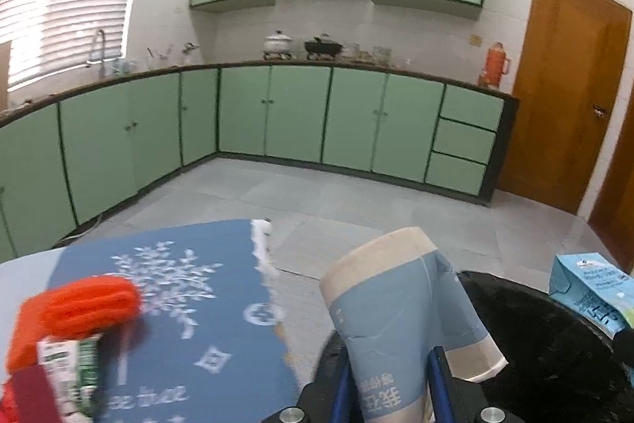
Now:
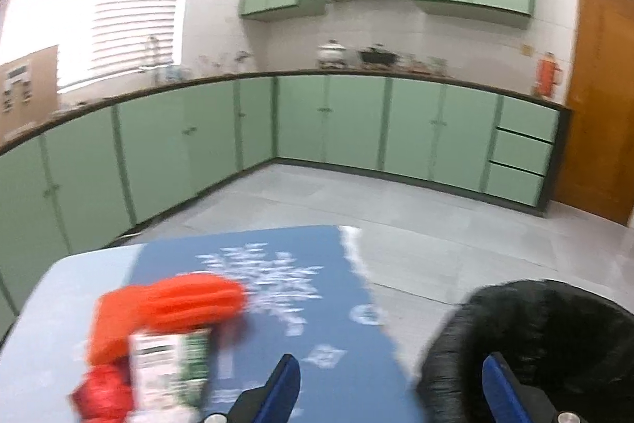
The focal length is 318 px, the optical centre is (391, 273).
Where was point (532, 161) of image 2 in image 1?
[477, 151]
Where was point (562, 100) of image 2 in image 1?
[509, 90]
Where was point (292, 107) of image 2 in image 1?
[235, 99]
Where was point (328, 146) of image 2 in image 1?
[269, 138]
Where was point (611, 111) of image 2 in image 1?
[561, 101]
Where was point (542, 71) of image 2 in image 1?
[490, 60]
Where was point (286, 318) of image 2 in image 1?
[184, 320]
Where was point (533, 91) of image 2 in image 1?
[480, 81]
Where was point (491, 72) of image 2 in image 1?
[437, 62]
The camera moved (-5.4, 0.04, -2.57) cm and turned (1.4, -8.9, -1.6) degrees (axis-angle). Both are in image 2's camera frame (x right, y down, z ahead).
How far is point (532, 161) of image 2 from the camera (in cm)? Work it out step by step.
Same point in image 1: (477, 151)
Lens distortion: too large to triangulate
Depth ≈ 174.3 cm
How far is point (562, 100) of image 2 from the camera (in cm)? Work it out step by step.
Same point in image 1: (509, 90)
Lens distortion: too large to triangulate
Depth ≈ 186.3 cm
